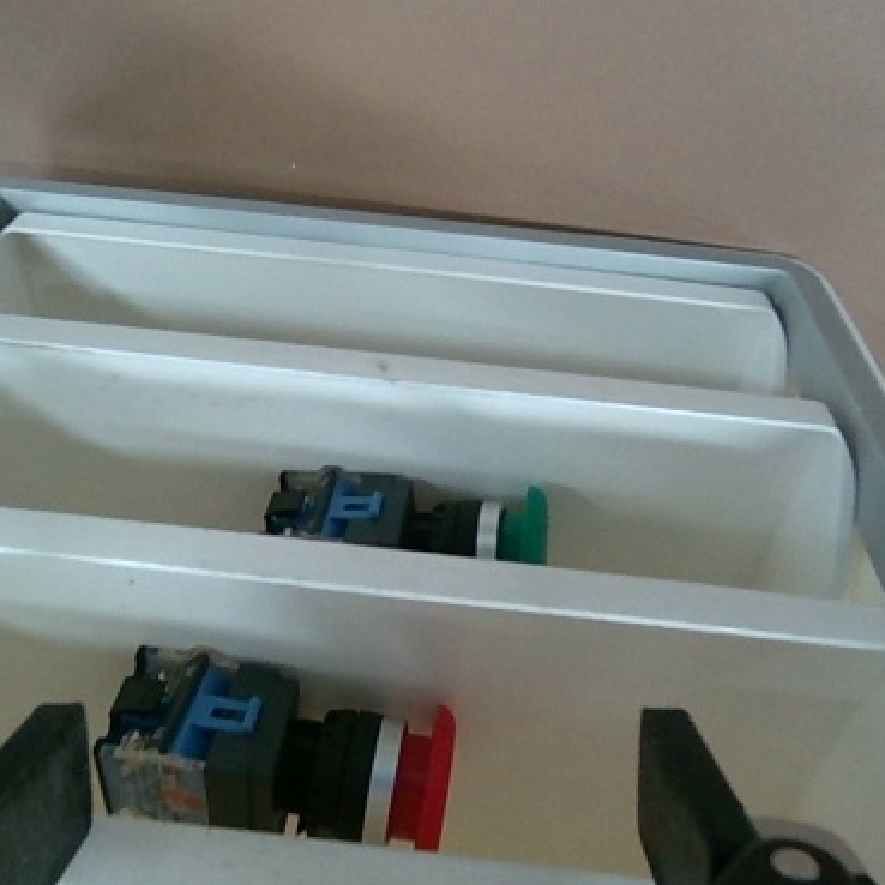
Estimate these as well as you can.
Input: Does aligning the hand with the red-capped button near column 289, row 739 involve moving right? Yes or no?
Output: No.
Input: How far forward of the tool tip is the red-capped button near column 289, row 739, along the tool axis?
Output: Still 4.3 centimeters.
